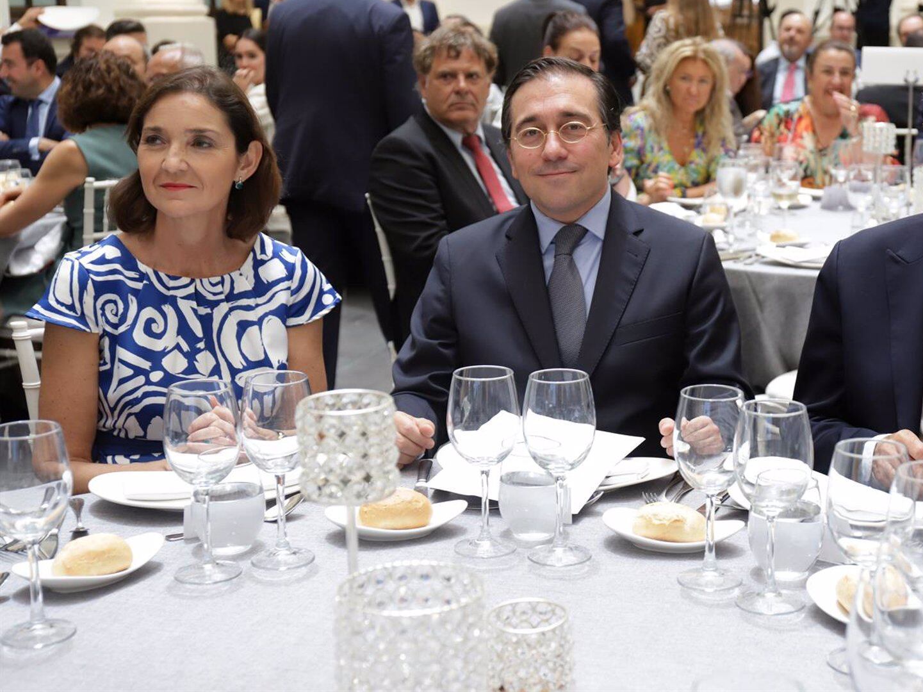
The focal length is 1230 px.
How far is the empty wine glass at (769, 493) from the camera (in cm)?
127.9
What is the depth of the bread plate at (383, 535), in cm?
148.0
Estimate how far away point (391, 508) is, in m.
1.46
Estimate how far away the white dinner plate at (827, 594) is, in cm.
127.9
